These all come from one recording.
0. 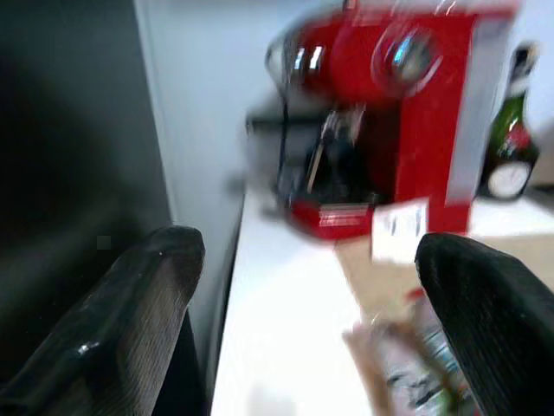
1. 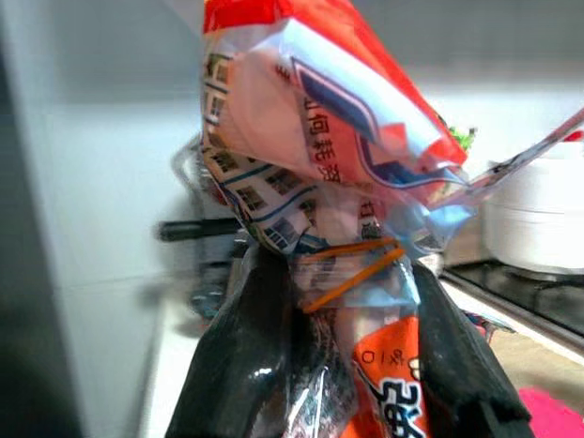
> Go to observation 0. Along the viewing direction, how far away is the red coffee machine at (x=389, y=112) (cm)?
41.7
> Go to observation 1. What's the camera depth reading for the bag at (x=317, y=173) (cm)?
6.3
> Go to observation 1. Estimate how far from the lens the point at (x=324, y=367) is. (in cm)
6.8
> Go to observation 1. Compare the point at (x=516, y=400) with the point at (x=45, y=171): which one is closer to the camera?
point at (x=516, y=400)
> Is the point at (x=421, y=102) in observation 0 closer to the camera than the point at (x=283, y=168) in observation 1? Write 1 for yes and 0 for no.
0
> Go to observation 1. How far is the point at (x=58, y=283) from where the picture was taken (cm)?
54.9
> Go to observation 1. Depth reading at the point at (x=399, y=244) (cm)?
6.6
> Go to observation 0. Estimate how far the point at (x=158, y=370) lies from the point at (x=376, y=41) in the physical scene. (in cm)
36.2
